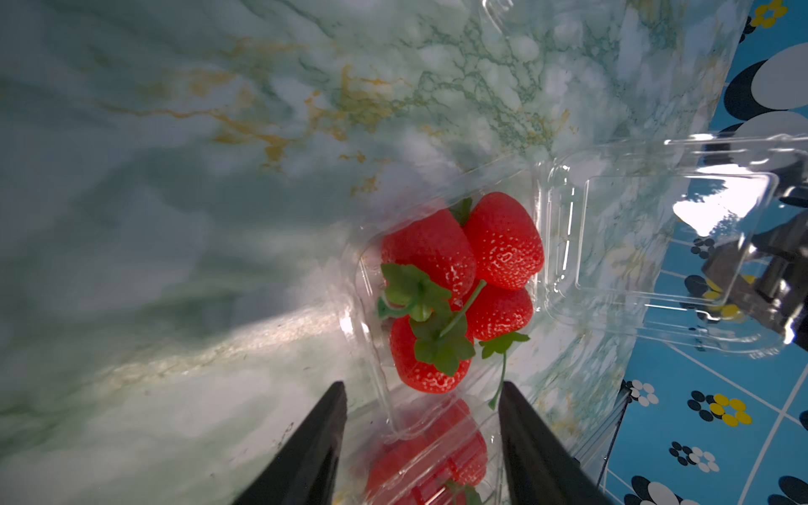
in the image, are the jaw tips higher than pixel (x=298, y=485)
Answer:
yes
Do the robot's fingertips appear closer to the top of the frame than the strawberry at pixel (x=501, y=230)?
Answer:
no
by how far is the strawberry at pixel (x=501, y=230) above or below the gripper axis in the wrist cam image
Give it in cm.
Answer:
up by 3.3
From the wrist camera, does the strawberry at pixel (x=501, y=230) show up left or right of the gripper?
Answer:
right
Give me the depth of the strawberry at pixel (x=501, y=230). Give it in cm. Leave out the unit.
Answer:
12.7
